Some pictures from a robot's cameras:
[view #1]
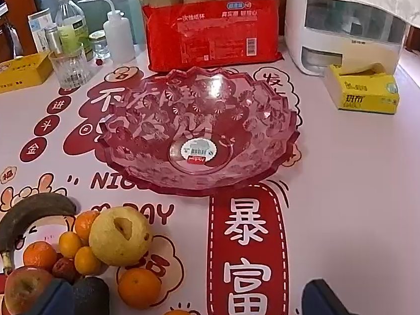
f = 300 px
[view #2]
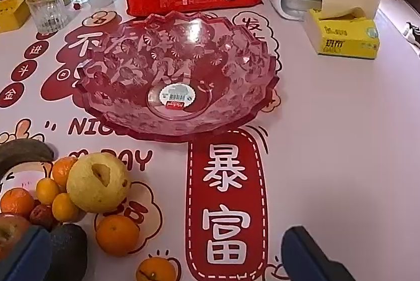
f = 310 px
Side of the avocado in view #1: left.
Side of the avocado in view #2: left.
